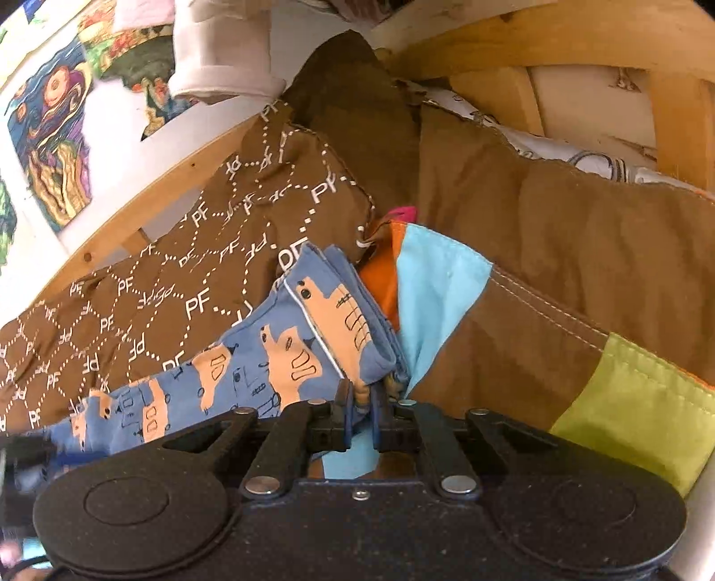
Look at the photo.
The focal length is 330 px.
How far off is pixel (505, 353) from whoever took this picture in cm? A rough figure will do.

11

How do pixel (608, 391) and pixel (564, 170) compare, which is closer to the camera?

pixel (608, 391)

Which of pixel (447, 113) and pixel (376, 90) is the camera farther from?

pixel (376, 90)

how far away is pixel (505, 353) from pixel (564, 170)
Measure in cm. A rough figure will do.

11

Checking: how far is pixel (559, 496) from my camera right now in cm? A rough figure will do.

5

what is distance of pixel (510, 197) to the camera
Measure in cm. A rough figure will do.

16

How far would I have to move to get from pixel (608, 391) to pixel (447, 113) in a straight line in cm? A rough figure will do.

27

